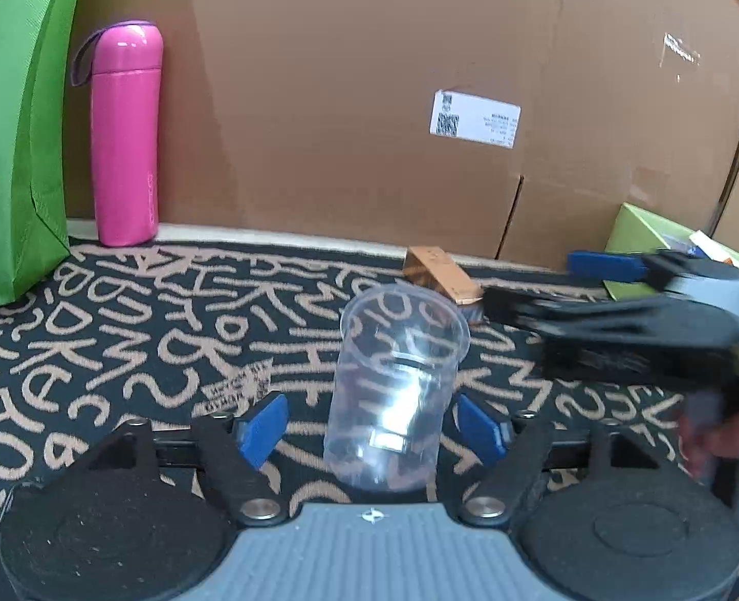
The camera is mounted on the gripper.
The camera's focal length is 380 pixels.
Q: Estimate the distance that separates the small copper-coloured box at (440, 276) and the pink flask at (126, 131). Answer in mm. Roughly is fine. Leave out the unit.
A: 286
Q: i need the depth for the pink flask at (126, 131)
Answer in mm. Roughly is fine. Leave out the unit.
A: 250
Q: How far away does the small copper-coloured box at (440, 276) sit from the point where this was shot in mm? Roughly is fine. Leave out the unit.
A: 285
Q: Estimate the distance from the camera to point (182, 158). Answer in mm. Roughly is fine. Leave out the unit.
A: 315
Q: What's the range from the camera to point (137, 62) in mm? Roughly is fine. Leave out the unit.
A: 223
Q: How much distance lies between the large cardboard box at (377, 86) and point (180, 344), point to point in mm? Roughly is fine. Leave out the unit.
A: 254
